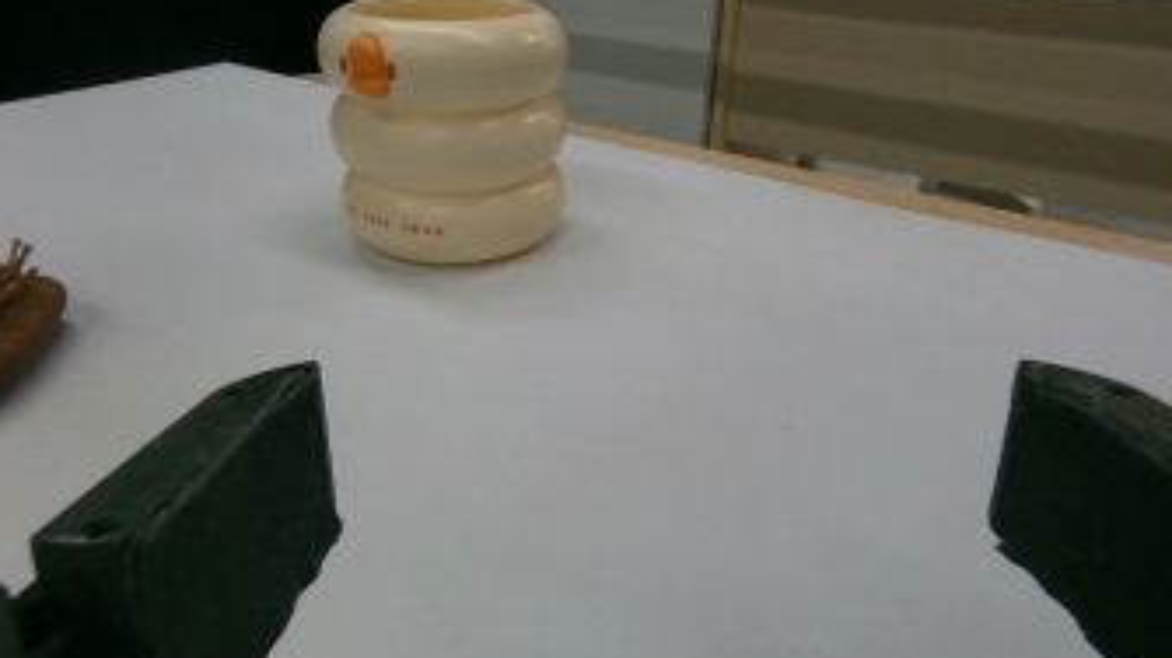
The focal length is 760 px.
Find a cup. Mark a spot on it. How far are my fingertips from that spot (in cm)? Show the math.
Where the fingertips would meet: pixel (656, 390), depth ≈ 11.2 cm
Cup: pixel (442, 127), depth ≈ 29.5 cm
Forward = object depth − fingertip depth = 29.5 − 11.2 = 18.3 cm
Right of the fingertips ≈ -6.8 cm
Down from the fingertips ≈ -9.1 cm
Straight-line distance = √(forward² + right² + down²) = √(18.3² + (-6.8)² + (-9.1)²) = 21.5 cm
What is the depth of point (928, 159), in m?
1.369
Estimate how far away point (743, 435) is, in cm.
23.5
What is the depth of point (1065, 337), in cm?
29.0
